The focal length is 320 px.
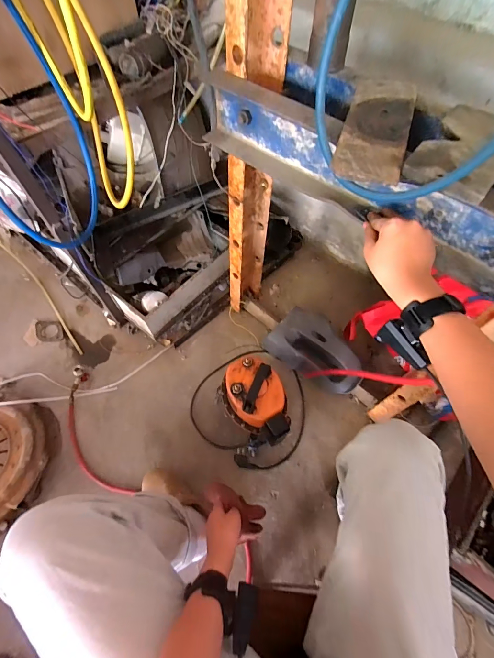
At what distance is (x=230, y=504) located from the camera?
0.59m

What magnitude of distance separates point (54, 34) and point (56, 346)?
0.79 meters

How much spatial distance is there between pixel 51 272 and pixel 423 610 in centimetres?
131.4

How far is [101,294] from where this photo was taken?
0.92 meters

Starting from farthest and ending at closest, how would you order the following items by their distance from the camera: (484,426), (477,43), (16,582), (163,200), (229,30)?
(163,200) → (477,43) → (229,30) → (16,582) → (484,426)

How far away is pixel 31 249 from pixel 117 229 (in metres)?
0.43

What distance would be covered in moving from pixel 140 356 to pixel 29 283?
52.7 centimetres

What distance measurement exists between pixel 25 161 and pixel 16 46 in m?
0.24

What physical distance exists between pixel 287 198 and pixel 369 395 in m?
0.76

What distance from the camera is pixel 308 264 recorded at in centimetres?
118.4

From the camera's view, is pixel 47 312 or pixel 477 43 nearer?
pixel 477 43

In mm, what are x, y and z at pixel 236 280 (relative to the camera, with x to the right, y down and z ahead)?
(-31, -146, 965)

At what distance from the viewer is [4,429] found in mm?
839

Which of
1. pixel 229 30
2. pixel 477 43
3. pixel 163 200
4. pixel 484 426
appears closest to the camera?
pixel 484 426

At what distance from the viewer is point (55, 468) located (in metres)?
0.84

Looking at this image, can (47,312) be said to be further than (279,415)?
Yes

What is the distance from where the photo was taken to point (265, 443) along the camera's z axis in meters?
0.86

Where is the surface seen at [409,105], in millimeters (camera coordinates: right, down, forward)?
(228, -314, 445)

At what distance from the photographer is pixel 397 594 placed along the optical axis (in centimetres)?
37.9

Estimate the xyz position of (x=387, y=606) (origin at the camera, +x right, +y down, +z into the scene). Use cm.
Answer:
(16.8, 33.2, 37.9)

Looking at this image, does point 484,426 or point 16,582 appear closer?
point 484,426

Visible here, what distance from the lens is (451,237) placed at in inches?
17.07

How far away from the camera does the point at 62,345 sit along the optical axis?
40.57 inches
